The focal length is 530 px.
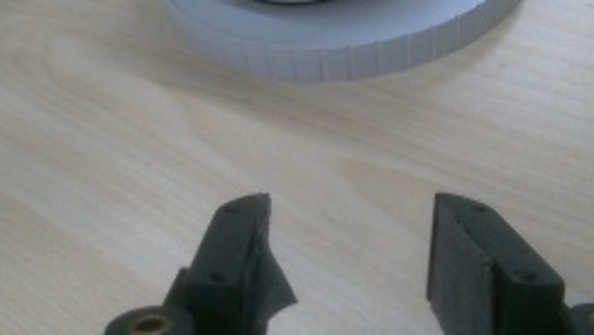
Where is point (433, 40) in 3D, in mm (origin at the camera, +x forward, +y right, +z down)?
(191, 49, -45)

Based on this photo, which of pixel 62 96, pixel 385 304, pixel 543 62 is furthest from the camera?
pixel 62 96

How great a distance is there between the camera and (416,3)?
19.7 cm

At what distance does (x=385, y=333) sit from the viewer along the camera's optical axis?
0.134 meters

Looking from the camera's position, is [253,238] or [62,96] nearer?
[253,238]

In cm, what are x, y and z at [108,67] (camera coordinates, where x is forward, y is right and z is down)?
(22.1, -7.7, -4.1)

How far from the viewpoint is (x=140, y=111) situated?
7.92 inches

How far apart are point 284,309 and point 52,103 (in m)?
0.132

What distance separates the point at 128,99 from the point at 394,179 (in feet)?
0.355

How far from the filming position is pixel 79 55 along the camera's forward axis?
230 millimetres

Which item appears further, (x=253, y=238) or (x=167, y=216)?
(x=167, y=216)

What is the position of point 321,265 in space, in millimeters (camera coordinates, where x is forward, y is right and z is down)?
(150, 7, 28)

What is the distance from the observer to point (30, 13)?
258mm

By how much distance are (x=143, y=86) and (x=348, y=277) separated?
4.58 inches

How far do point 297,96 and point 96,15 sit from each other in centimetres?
11.4

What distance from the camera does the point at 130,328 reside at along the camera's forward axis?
0.066m

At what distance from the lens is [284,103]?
193 millimetres

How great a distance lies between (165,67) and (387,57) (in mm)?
89

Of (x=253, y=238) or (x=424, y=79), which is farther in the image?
(x=424, y=79)

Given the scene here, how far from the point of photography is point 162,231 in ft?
0.540

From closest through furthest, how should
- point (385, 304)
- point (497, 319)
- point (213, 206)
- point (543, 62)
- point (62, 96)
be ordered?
point (497, 319) < point (385, 304) < point (213, 206) < point (543, 62) < point (62, 96)

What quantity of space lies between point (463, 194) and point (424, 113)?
0.035 metres

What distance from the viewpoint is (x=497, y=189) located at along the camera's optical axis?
6.23 inches
